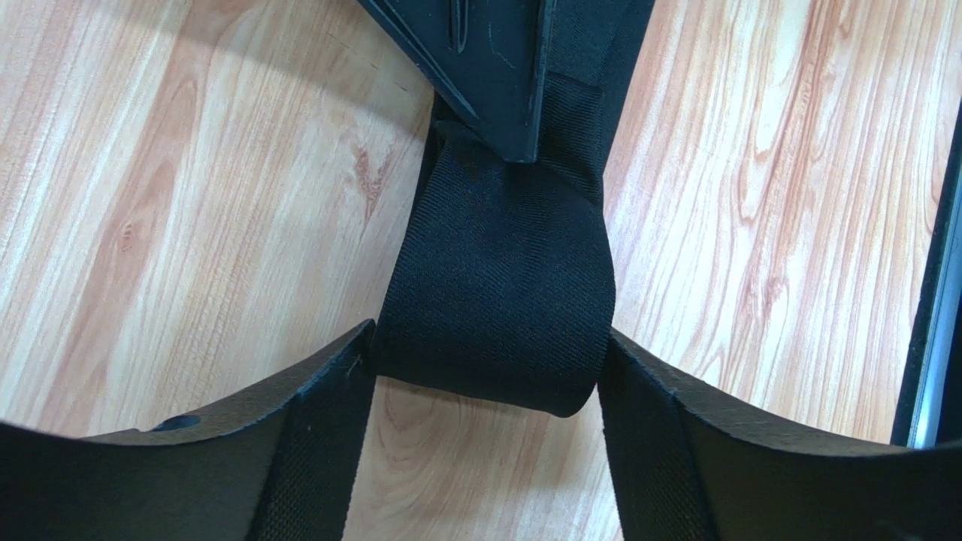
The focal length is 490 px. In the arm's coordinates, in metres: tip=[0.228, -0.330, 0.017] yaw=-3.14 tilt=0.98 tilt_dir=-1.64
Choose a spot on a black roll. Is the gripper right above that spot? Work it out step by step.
Black roll: at (496, 271)
Where the gripper would land: (485, 337)
Gap right in the picture ≈ 0.000 m
Gap up in the picture ≈ 0.018 m
Picture right, in the arm's axes = (cos(yaw), sin(yaw)) = (cos(-3.14), sin(-3.14)) = (-1.000, -0.002)
Picture up, in the arm's axes = (-sin(yaw), cos(yaw)) = (0.002, -1.000)
Move = gap right × picture right + gap up × picture up = 0.000 × (-1.000, -0.002) + 0.018 × (0.002, -1.000) = (0.000, -0.018) m
New position = tip + move = (0.228, -0.330) + (0.000, -0.018) = (0.228, -0.348) m
Distance to move = √(0.000² + (-0.018)²) = 0.018 m
Lined up (within 0.02 m)? 0.018 < 0.02, so yes
